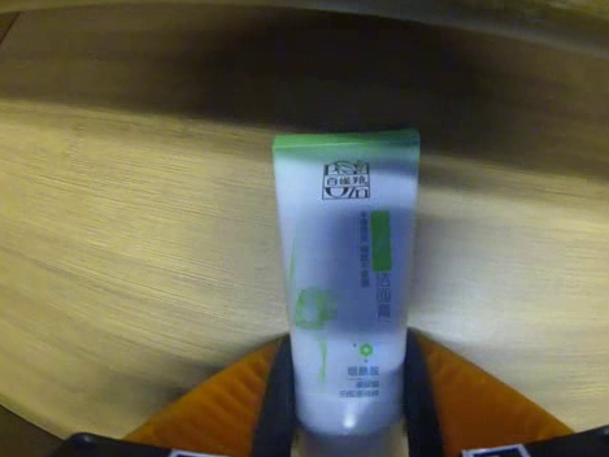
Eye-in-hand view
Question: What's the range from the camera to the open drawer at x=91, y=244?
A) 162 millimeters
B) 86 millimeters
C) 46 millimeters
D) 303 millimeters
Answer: A

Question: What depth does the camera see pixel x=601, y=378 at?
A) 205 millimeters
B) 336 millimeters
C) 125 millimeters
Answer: C

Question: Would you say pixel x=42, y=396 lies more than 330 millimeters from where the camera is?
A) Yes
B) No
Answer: B

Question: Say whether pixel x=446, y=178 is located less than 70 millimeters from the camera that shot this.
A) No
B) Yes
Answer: A

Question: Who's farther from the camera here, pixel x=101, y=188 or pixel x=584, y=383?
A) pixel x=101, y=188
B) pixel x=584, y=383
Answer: A

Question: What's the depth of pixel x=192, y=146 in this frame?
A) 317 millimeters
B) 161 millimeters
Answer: B

